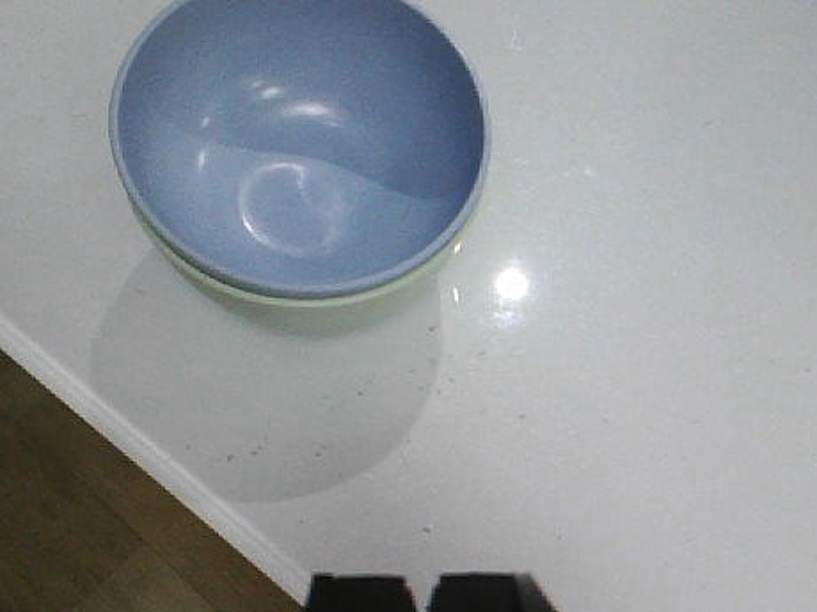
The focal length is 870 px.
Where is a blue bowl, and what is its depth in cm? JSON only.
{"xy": [299, 141], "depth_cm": 37.3}
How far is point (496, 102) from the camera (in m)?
0.42
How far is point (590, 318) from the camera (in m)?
0.37
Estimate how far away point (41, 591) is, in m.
1.03
